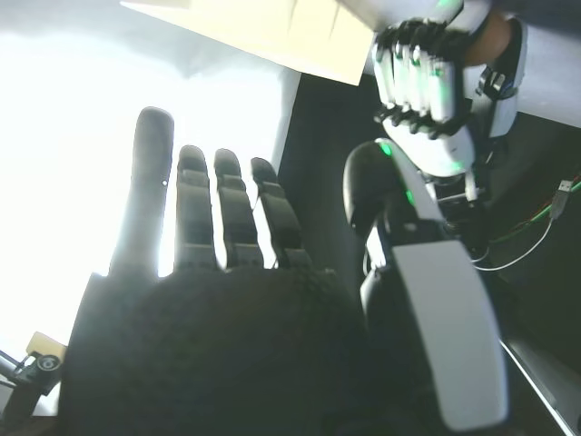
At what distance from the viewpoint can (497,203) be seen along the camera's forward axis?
979mm

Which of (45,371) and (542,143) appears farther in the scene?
(542,143)

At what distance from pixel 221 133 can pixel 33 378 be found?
0.667m

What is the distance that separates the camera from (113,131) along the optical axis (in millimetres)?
637

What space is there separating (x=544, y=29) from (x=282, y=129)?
779 mm

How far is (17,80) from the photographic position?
504 mm

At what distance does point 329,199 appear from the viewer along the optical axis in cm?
113.3

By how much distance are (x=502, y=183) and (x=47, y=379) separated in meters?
1.227

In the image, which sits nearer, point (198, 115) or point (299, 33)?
point (299, 33)

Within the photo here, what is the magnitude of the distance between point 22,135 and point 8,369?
409 mm

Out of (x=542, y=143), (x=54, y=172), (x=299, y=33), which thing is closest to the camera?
(x=299, y=33)

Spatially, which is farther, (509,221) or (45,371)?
(509,221)

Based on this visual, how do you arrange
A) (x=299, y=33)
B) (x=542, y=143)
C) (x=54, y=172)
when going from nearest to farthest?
(x=299, y=33)
(x=54, y=172)
(x=542, y=143)

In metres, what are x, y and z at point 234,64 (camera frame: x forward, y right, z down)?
(0.786, -0.172, -0.459)

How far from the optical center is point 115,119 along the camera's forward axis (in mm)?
633

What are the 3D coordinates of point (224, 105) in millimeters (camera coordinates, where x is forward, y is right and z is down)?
(811, -203, -361)

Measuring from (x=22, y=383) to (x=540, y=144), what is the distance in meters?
1.314

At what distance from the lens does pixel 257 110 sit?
2.940 feet

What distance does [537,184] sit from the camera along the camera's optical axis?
0.901 metres

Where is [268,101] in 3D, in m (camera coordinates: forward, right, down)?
(0.913, -0.096, -0.419)

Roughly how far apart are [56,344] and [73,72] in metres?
0.497

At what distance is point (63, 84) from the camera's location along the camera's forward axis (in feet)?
1.800

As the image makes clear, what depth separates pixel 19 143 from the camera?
53.8cm
